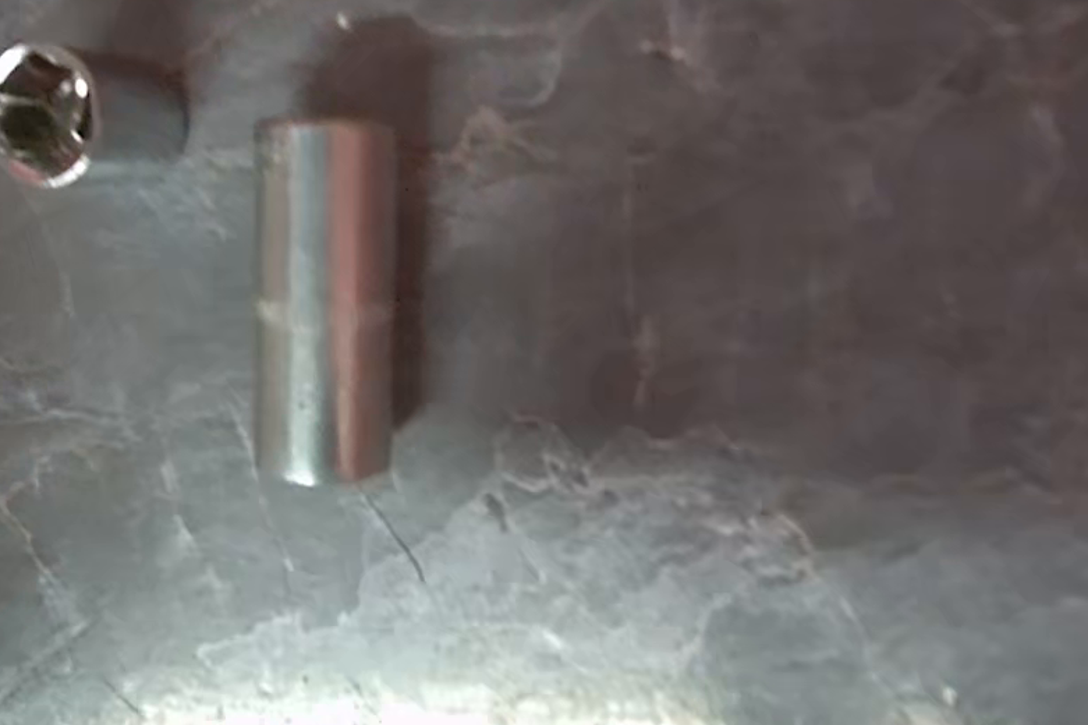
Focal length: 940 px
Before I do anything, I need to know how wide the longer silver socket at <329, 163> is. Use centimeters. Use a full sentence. A gripper closing on the longer silver socket at <329, 163> needs an opening of about 1.9 cm.
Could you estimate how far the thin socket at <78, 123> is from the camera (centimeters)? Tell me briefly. The thin socket at <78, 123> sits 12.3 cm from the camera.
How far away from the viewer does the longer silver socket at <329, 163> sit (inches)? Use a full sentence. The z-distance from the camera to the longer silver socket at <329, 163> is 4.8 in.
